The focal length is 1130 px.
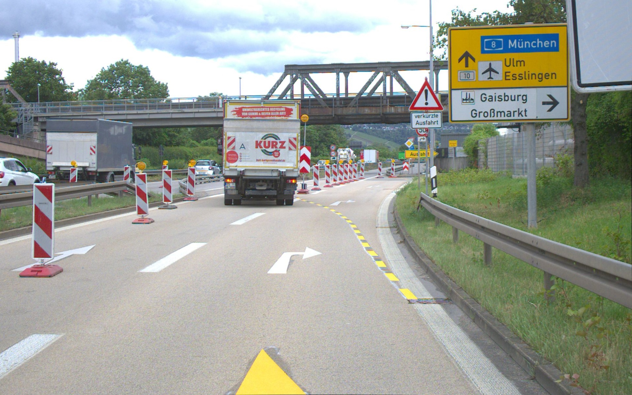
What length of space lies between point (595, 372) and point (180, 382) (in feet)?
9.62

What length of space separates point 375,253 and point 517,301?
27.1 ft

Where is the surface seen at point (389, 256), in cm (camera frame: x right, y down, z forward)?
(129, 107, 1920)

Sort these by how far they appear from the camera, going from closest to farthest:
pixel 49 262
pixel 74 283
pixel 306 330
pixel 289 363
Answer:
pixel 289 363 → pixel 306 330 → pixel 74 283 → pixel 49 262

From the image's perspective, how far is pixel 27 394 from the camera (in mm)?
7622

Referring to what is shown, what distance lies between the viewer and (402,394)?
307 inches

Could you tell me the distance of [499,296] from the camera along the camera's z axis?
11843mm

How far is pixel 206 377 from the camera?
8.32 m

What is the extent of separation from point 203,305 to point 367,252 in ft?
25.6

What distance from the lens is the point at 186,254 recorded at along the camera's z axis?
62.7 feet

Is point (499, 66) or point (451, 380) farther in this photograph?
point (499, 66)

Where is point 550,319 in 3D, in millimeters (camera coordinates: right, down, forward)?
(2096, 1106, 9983)

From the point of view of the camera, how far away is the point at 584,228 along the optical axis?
69.5 ft

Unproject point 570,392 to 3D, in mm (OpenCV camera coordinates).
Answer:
(1666, 1282, 7315)

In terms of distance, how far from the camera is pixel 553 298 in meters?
10.3

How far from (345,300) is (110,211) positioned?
734 inches

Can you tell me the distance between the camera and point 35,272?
15346 mm

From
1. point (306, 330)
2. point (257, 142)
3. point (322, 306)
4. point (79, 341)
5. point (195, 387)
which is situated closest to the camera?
point (195, 387)

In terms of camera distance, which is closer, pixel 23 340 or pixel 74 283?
pixel 23 340

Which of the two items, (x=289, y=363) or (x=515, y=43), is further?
(x=515, y=43)

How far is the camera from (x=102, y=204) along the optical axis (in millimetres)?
32160

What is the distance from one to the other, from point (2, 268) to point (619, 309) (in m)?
9.61

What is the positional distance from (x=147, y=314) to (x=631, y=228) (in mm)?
9945
